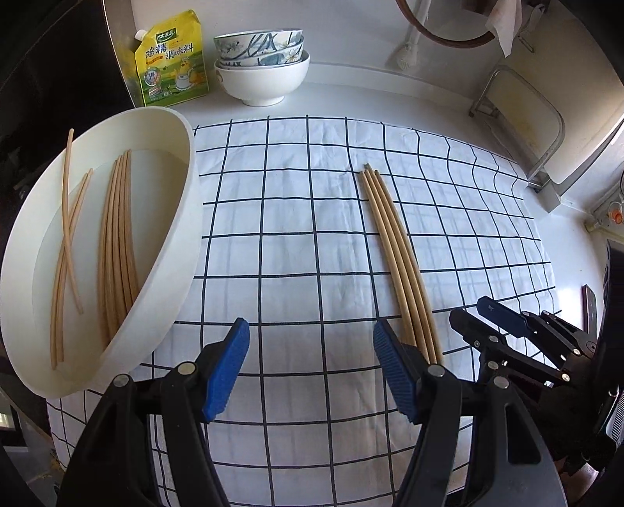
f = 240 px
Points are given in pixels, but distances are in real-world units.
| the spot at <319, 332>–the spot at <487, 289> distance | 18.6 cm |
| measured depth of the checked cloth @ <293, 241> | 20.5 cm |
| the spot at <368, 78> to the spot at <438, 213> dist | 30.0 cm |
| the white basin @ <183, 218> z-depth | 12.1 cm |
